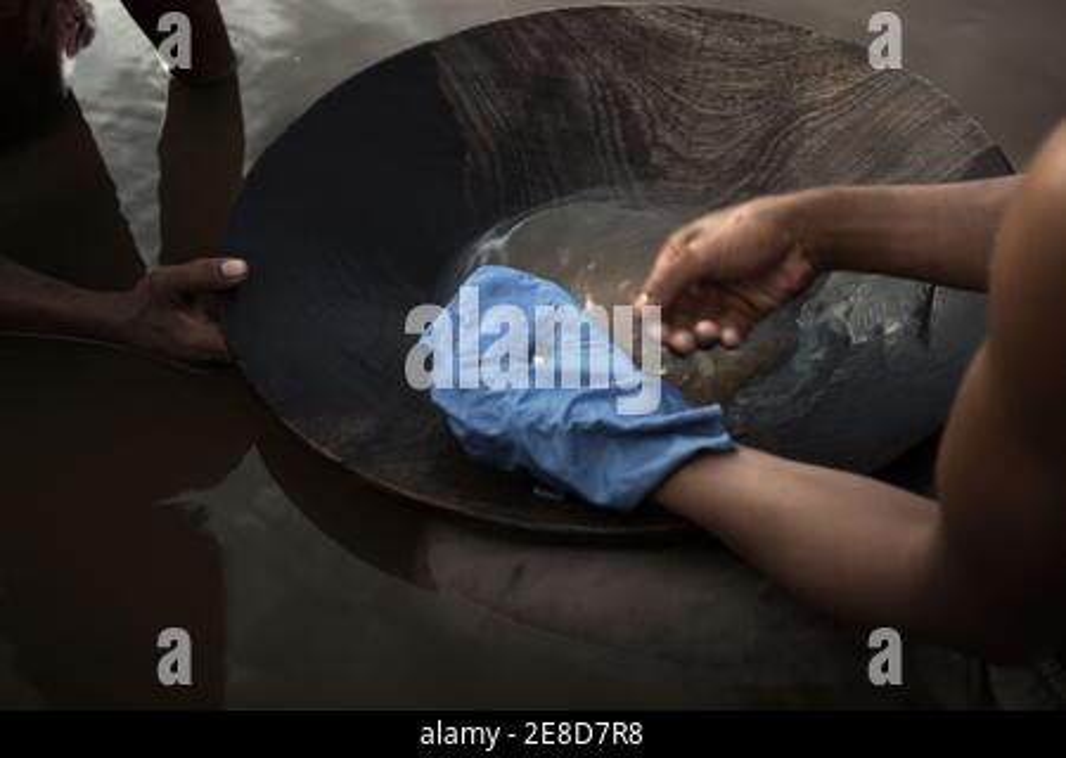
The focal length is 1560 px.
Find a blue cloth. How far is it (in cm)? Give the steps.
Pixel: (562, 410)
Edge pixels: (437, 320), (676, 467)
Span in the image = √((676 − 437)² + (467 − 320)²) = 281 px
Physical span ≈ 22.0 cm
Distance from the camera = focal length × physical span ÷ span in the image = 1560 × 22.0 ÷ 281 = 122.1 cm
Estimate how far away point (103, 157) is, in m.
1.637
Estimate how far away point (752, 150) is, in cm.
149.9
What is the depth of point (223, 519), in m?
1.305
